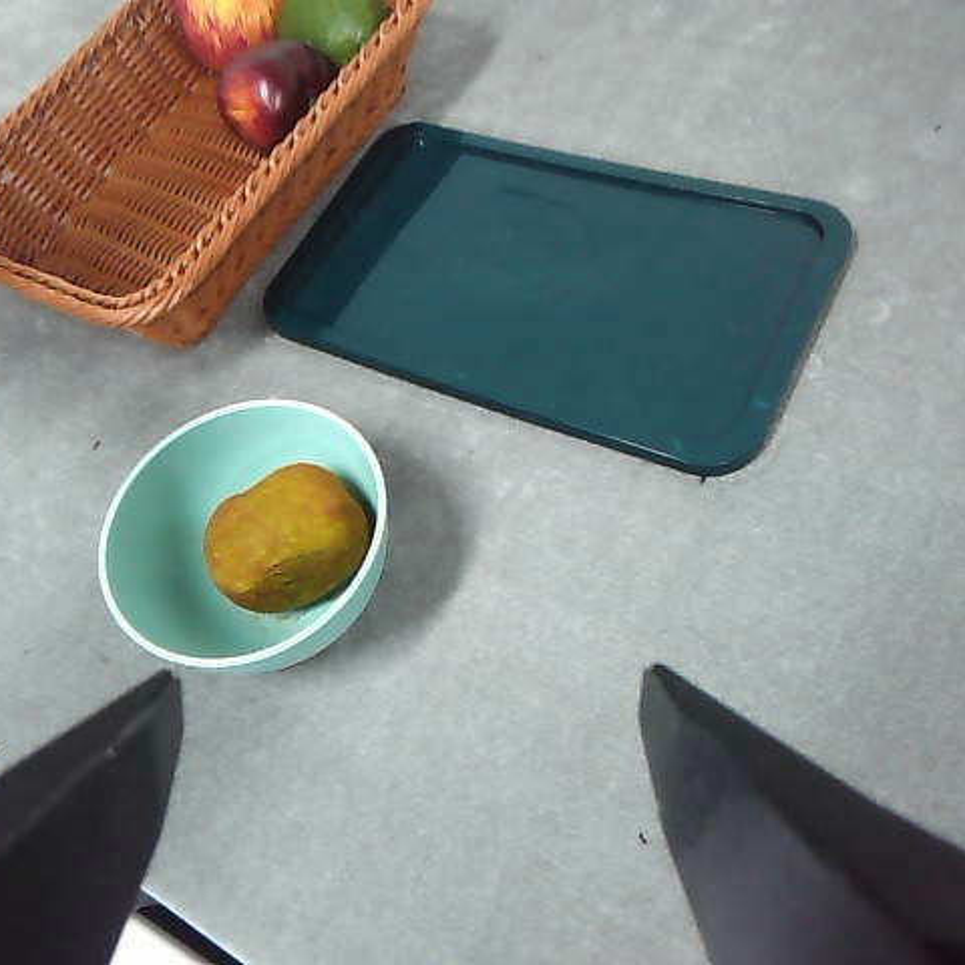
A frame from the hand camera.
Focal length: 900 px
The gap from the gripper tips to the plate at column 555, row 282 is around 363mm.
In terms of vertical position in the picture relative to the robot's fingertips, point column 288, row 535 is further up.
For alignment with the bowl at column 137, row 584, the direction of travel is left.
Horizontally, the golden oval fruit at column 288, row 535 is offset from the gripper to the left.
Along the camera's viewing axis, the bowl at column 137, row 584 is 375mm out.
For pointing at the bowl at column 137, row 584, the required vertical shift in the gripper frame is down.
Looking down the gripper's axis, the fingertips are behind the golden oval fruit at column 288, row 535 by 228mm.
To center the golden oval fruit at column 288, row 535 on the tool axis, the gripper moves 50mm to the left and 81mm down.
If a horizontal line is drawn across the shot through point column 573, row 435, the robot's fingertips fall below it.
